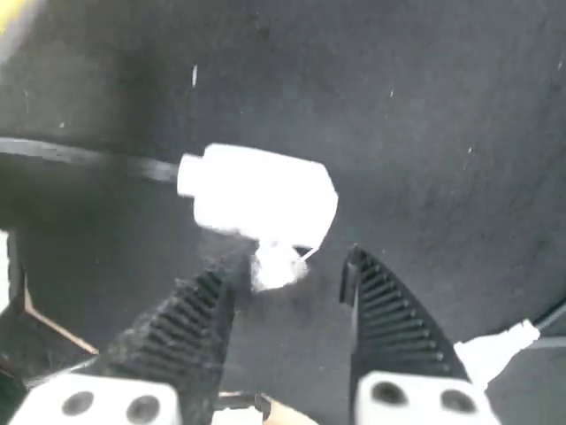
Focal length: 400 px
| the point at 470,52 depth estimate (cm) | 13.7 |
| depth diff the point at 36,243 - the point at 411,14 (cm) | 5.3 |
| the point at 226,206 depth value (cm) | 13.8 |
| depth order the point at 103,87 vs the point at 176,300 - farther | point at 103,87 |
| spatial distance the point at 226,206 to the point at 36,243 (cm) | 10.6 |
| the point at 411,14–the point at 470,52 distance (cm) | 2.5 |
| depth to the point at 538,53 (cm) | 13.6 |
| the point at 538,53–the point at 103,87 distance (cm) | 15.3 |
